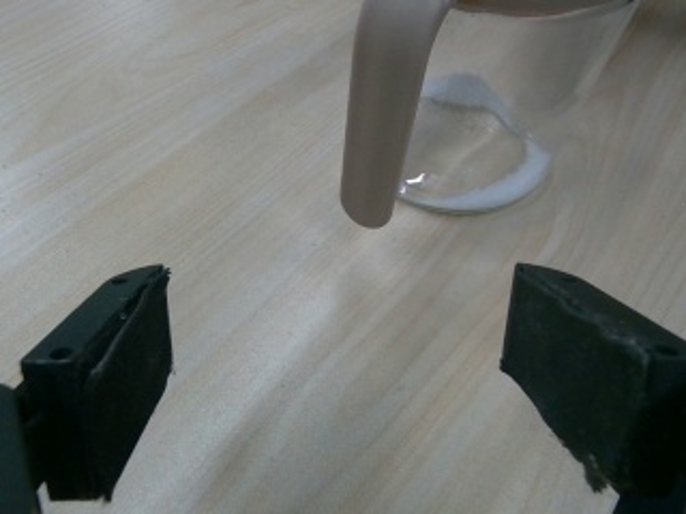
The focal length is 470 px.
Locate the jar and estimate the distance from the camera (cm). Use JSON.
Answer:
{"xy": [491, 118], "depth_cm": 21.5}

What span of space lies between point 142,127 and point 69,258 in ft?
0.244

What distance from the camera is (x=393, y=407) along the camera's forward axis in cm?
13.8

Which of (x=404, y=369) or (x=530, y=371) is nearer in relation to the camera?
(x=530, y=371)

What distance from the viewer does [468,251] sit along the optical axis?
17.3 cm

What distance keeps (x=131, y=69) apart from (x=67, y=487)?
0.741 feet

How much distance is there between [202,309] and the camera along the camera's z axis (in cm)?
15.4

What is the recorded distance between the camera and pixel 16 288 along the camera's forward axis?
155 millimetres

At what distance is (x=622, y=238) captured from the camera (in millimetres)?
179

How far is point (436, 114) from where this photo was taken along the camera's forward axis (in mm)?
215

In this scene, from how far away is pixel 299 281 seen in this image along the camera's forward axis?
0.162 m

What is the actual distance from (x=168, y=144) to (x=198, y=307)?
8.6 cm

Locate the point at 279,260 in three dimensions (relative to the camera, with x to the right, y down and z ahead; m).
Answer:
(-0.023, 0.001, 0.167)

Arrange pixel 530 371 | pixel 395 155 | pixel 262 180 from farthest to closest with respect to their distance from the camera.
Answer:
pixel 262 180 > pixel 395 155 > pixel 530 371

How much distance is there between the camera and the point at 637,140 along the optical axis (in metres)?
0.211

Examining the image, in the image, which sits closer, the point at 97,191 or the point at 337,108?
the point at 97,191

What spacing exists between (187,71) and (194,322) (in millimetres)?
146

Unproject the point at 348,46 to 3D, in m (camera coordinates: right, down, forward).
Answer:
(0.002, -0.113, 0.250)
